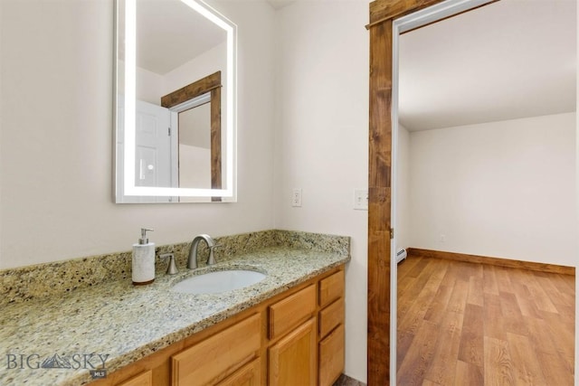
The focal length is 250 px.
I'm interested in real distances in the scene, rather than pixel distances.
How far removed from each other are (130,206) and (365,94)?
4.30 feet

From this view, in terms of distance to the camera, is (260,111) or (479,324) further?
(479,324)

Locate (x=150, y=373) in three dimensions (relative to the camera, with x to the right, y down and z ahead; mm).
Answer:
(-337, 439, 618)

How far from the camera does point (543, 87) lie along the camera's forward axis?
2.92 m

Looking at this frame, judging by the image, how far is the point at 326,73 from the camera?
5.21 feet

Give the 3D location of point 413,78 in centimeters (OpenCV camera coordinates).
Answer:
(134, -124, 275)

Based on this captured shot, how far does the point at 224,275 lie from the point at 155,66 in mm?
1034

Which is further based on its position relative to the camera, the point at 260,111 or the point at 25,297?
the point at 260,111

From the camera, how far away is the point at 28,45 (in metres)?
0.82

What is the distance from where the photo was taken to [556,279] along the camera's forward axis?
11.5 ft

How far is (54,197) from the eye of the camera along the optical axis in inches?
34.0

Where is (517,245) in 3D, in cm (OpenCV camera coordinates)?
(362, 84, 406)

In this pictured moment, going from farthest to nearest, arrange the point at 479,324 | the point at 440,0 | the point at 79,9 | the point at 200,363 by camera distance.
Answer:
1. the point at 479,324
2. the point at 440,0
3. the point at 79,9
4. the point at 200,363

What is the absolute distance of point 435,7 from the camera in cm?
125

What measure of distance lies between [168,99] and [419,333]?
2.47 meters

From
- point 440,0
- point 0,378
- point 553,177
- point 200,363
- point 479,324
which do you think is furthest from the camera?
point 553,177

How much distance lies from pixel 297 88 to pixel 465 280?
3437mm

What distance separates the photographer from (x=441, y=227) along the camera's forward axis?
4.66 m

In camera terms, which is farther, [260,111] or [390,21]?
[260,111]

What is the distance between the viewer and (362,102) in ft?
4.76

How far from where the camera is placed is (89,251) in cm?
94

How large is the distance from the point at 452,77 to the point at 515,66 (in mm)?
512

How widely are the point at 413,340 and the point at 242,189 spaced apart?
178 centimetres
